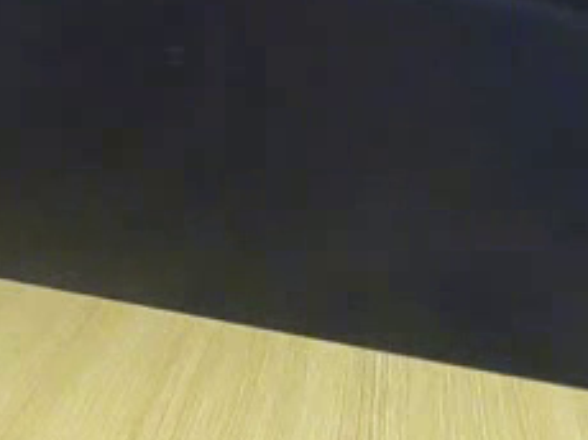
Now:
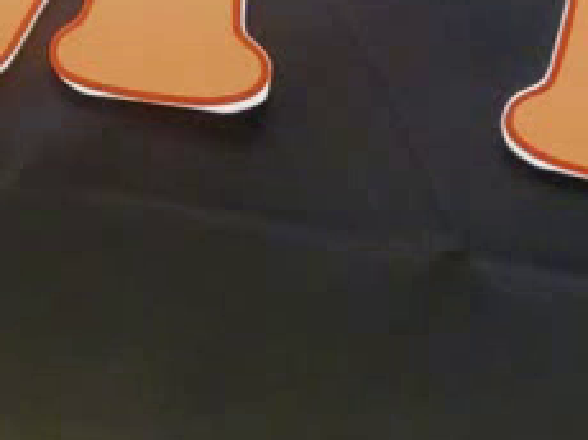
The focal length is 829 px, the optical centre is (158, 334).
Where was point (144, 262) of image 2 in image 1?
[413, 53]
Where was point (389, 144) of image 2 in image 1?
out of view
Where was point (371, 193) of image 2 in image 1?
out of view
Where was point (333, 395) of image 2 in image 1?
out of view
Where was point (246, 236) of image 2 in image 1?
[542, 27]
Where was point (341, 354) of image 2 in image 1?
out of view
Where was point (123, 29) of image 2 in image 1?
out of view
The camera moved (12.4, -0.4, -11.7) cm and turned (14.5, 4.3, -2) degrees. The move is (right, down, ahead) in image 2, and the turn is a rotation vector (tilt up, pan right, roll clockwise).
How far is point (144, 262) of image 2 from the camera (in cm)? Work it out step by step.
Match in image 1: (413, 53)
Lens distortion: too large to triangulate
Depth by eye ~ 58.4 cm
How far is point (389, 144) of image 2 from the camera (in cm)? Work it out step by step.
Match in image 1: out of view, so can't triangulate
Depth by eye ~ 50.5 cm
